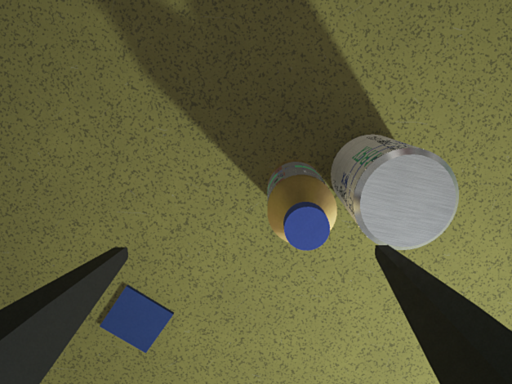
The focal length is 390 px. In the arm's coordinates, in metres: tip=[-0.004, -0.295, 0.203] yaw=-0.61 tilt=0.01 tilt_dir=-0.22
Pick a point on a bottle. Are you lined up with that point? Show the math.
Bottle: pixel (300, 205)
Going straight down, the gripper lands at: (260, 167)
Offset right in the image ~ 0.028 m
Offset up in the image ~ -0.005 m
Image right, in the arm's axes = (cos(yaw), sin(yaw)) = (cos(-0.61), sin(-0.61)) = (0.820, -0.573)
Image up, in the arm's axes = (-sin(yaw), cos(yaw)) = (0.573, 0.820)
Move = offset right * image right + offset up * image up = 0.028 * (0.820, -0.573) + (-0.005) * (0.573, 0.820) = (0.020, -0.020) m
Goal = tip + move = (-0.004, -0.295) + (0.020, -0.020) = (0.016, -0.315) m
Distance to move = sqrt(0.020**2 + (-0.020)**2) = 0.028 m
Lined up (within 0.02 m)? 0.028 >= 0.02, so no
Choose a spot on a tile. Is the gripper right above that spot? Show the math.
Tile: pixel (136, 319)
Going straight down, the gripper lands at: (260, 167)
Offset right in the image ~ -0.134 m
Offset up in the image ~ -0.158 m
Image right, in the arm's axes = (cos(yaw), sin(yaw)) = (cos(-0.61), sin(-0.61)) = (0.820, -0.573)
Image up, in the arm's axes = (-sin(yaw), cos(yaw)) = (0.573, 0.820)
Move = offset right * image right + offset up * image up = -0.134 * (0.820, -0.573) + (-0.158) * (0.573, 0.820) = (-0.200, -0.053) m
Goal = tip + move = (-0.004, -0.295) + (-0.200, -0.053) = (-0.204, -0.348) m
Distance to move = sqrt((-0.200)**2 + (-0.053)**2) = 0.207 m
Lined up (within 0.02 m)? 0.207 >= 0.02, so no
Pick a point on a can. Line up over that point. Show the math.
Can: pixel (395, 190)
Going straight down, the gripper lands at: (260, 167)
Offset right in the image ~ 0.095 m
Offset up in the image ~ 0.000 m
Image right, in the arm's axes = (cos(yaw), sin(yaw)) = (cos(-0.61), sin(-0.61)) = (0.820, -0.573)
Image up, in the arm's axes = (-sin(yaw), cos(yaw)) = (0.573, 0.820)
Move = offset right * image right + offset up * image up = 0.095 * (0.820, -0.573) + 0.000 * (0.573, 0.820) = (0.078, -0.054) m
Goal = tip + move = (-0.004, -0.295) + (0.078, -0.054) = (0.074, -0.349) m
Distance to move = sqrt(0.078**2 + (-0.054)**2) = 0.095 m
Lined up before the move (within 0.02 m)? 0.095 >= 0.02, so no
